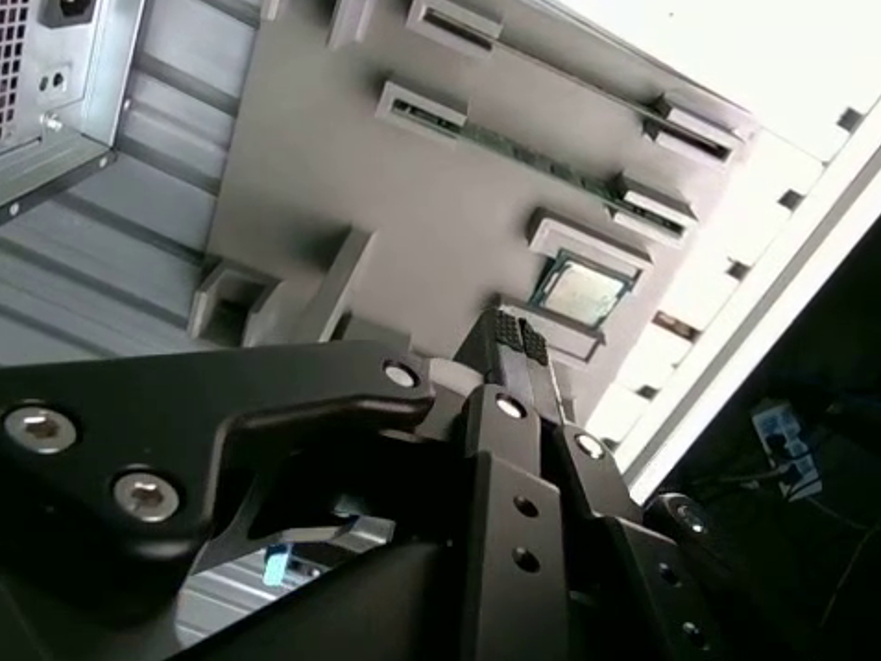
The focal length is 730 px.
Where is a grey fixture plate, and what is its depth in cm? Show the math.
Position in the image: (322, 168)
Edge pixels: (395, 328), (541, 13)
Size in pixels = sqrt((541 - 395)^2 + (328 - 13)^2) = 347 px
Actual size ≈ 15.9 cm
Distance = focal length * actual size / size in pixels = 730 * 15.9 / 347 = 33.4 cm
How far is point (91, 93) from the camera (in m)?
0.318
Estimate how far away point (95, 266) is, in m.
0.377
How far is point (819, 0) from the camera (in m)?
0.296
